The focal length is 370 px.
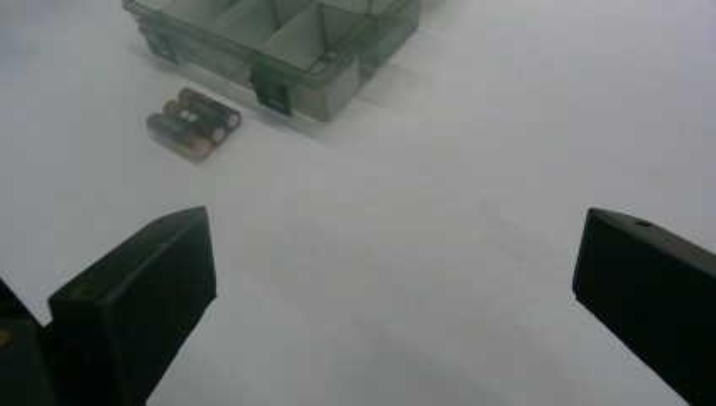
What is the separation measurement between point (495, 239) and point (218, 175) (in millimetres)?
169

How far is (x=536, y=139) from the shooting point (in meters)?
0.228

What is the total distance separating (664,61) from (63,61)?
47.0 cm

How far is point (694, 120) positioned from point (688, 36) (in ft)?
0.294

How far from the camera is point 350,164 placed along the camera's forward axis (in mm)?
228

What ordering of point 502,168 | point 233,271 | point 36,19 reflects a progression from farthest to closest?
1. point 36,19
2. point 502,168
3. point 233,271

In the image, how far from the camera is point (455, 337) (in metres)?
0.170

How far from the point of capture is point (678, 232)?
0.190m

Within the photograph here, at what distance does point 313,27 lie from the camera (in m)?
0.255

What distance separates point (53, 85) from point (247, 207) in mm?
217

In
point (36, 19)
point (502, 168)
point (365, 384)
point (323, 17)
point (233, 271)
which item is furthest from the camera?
point (36, 19)

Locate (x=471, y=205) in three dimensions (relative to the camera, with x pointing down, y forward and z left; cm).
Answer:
(0.2, 20.6, -6.4)

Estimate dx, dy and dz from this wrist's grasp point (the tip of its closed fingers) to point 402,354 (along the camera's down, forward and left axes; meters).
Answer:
(0.063, 0.055, -0.012)

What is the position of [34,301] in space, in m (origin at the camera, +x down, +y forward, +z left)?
(0.053, 0.194, 0.172)

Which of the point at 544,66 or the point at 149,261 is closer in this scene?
the point at 149,261

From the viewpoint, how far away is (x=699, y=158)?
0.213 meters

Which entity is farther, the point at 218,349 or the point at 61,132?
the point at 61,132

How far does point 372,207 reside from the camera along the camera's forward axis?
211mm

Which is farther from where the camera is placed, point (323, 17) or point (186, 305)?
point (323, 17)

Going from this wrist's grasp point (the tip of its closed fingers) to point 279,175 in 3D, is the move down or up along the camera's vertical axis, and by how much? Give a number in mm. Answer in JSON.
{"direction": "up", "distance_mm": 24}

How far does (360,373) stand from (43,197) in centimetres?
22.7

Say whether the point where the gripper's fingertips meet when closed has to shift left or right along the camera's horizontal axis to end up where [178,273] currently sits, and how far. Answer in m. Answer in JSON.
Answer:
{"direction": "left", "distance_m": 0.045}

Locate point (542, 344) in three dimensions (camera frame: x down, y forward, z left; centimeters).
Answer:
(6.4, 16.6, -8.4)

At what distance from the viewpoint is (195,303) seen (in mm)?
81

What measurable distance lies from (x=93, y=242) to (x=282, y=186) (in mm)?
113

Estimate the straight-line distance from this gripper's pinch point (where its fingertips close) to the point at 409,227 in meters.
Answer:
0.092

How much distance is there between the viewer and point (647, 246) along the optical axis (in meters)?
0.073
